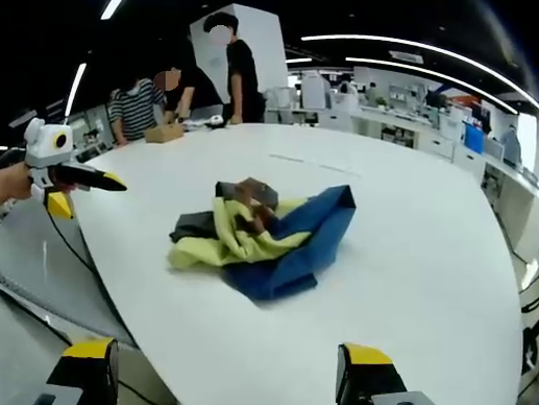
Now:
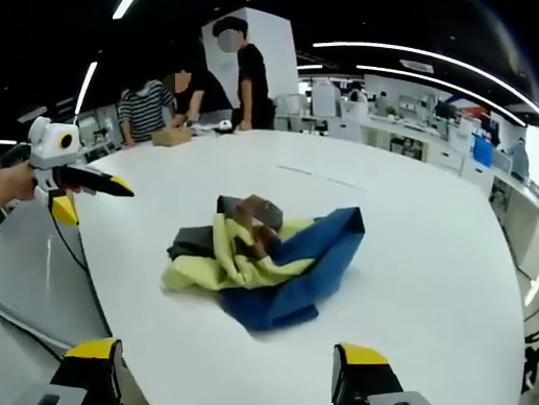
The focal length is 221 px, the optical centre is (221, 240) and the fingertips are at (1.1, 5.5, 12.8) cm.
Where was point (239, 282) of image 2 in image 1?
[241, 256]
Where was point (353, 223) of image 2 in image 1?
[345, 200]
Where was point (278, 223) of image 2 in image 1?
[275, 203]
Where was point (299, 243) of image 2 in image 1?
[295, 219]
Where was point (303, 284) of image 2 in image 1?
[301, 255]
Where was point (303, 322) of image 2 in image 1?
[303, 290]
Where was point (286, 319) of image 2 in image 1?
[286, 288]
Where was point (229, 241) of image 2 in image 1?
[230, 220]
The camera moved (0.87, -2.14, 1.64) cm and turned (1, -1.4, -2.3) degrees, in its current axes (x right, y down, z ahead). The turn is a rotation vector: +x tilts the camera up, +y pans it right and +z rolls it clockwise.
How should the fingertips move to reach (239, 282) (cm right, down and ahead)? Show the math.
Match in image 1: (241, 256)
Lens distortion: small
Corrected for the turn = (241, 256) rotated by (-1, 1.4, 2.3) degrees = (246, 261)
Disparity in y = 261 - 282 = -21 px
Pixels from centre = 261 - 240 = 21 px
Depth = (focal length * move down - pixels from centre * move ahead) / disparity = (221 * (-2.14) - 21 * 1.64) / (-21) = (-472.94 - 34.44) / (-21) = -507.38 / (-21) = 24.2 cm
Right of the camera = (x - centre x) * depth / focal length = (239 - 221) * 24.2 / 221 = 2.0 cm
Down from the camera = (y - centre y) * depth / focal length = (282 - 240) * 24.2 / 221 = 4.6 cm
From the fingertips = (right, down, depth) - fingertips = (2.0, 4.6, 24.2) - (1.1, 5.5, 12.8) = (0.9, -0.9, 11.4) cm
If I closed now, would that point be between the fingertips? no
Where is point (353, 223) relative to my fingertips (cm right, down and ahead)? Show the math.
Match in image 1: (345, 200)
Lens distortion: too large to triangulate
Estimated depth: about 23.1 cm
Right of the camera: about 15.9 cm
Down from the camera: about -2.0 cm
From the fingertips = (right, down, depth) - fingertips = (15.9, -2.0, 23.1) - (1.1, 5.5, 12.8) = (14.8, -7.5, 10.3) cm
If I closed now, would that point be between the fingertips? no
